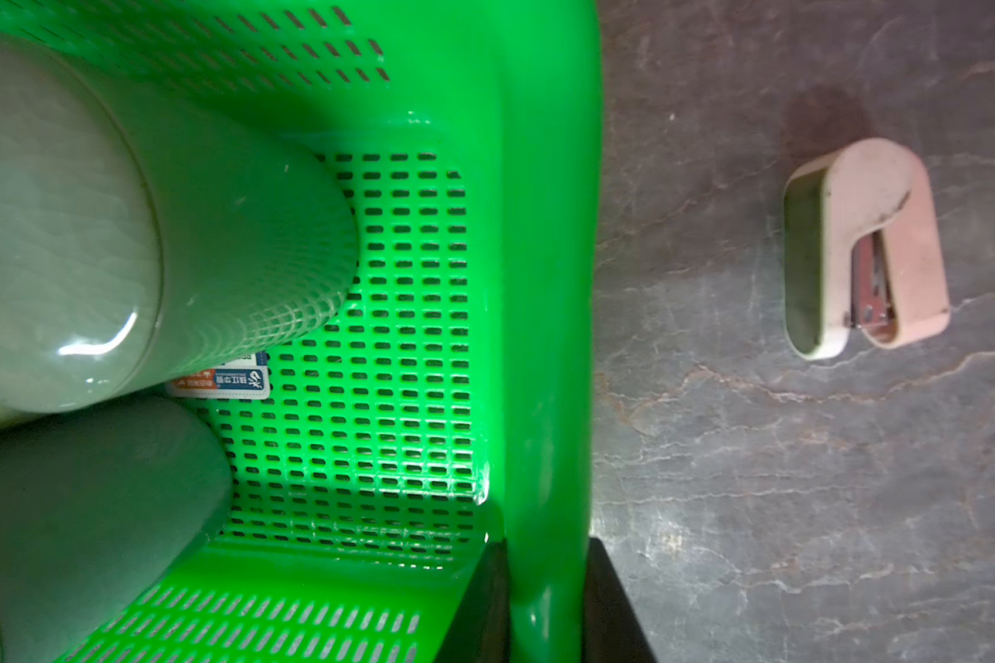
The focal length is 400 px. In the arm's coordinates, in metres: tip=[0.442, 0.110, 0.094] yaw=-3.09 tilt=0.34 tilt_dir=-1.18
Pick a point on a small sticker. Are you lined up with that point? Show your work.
Small sticker: at (227, 379)
Where the gripper would land: (541, 566)
Error right in the image: about -0.155 m
Error up in the image: about 0.020 m
Image right, in the arm's axes = (cos(yaw), sin(yaw)) = (cos(-3.09), sin(-3.09)) = (-0.999, -0.052)
Image up, in the arm's axes = (-sin(yaw), cos(yaw)) = (0.052, -0.999)
Move = error right * image right + error up * image up = -0.155 * (-0.999, -0.052) + 0.020 * (0.052, -0.999) = (0.156, -0.012) m
Target = tip + move = (0.442, 0.110) + (0.156, -0.012) = (0.598, 0.098) m
Distance to move = sqrt(0.156^2 + (-0.012)^2) = 0.156 m
Lined up (within 0.02 m)? 0.156 >= 0.02, so no
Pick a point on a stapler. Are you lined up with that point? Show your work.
Stapler: at (865, 251)
Where the gripper would land: (541, 566)
Error right in the image: about 0.099 m
Error up in the image: about 0.074 m
Image right, in the arm's axes = (cos(yaw), sin(yaw)) = (cos(-3.09), sin(-3.09)) = (-0.999, -0.052)
Image up, in the arm's axes = (-sin(yaw), cos(yaw)) = (0.052, -0.999)
Move = error right * image right + error up * image up = 0.099 * (-0.999, -0.052) + 0.074 * (0.052, -0.999) = (-0.095, -0.079) m
Target = tip + move = (0.442, 0.110) + (-0.095, -0.079) = (0.347, 0.031) m
Distance to move = sqrt((-0.095)^2 + (-0.079)^2) = 0.124 m
Lined up (within 0.02 m)? 0.124 >= 0.02, so no
